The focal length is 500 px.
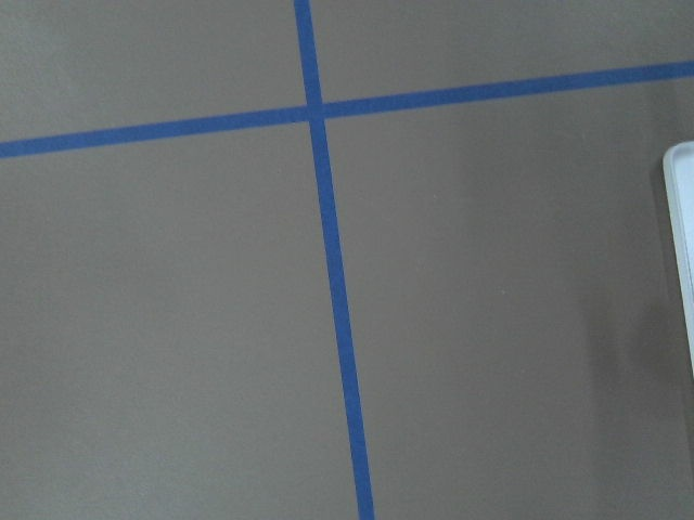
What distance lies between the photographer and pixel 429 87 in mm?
319

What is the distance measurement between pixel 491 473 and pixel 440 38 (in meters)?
0.28

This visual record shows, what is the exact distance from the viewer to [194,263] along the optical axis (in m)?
0.33

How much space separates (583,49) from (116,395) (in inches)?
14.74

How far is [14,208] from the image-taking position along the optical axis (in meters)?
0.34

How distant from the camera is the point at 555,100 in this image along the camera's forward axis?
1.035 ft

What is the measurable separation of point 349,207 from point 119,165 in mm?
153

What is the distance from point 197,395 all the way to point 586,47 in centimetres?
33.3

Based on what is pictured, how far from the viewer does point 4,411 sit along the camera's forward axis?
0.34 metres

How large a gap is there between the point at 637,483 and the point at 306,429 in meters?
0.21

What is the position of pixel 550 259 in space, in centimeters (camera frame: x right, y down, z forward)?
(12.8, -0.2, 31.8)

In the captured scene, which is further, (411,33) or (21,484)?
(21,484)

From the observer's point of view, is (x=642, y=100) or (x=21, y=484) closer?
(x=642, y=100)

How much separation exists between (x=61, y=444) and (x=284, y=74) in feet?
0.94

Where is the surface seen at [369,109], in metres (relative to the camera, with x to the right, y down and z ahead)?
(0.014, -0.098, 0.322)

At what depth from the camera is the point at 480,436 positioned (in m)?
0.32

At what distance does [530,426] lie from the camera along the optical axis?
0.32 m

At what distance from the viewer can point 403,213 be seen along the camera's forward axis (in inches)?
12.68

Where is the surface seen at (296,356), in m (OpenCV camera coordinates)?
(-0.033, 0.061, 0.328)

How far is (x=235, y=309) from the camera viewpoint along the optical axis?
1.079ft

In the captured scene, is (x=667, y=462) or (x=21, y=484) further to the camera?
(x=21, y=484)
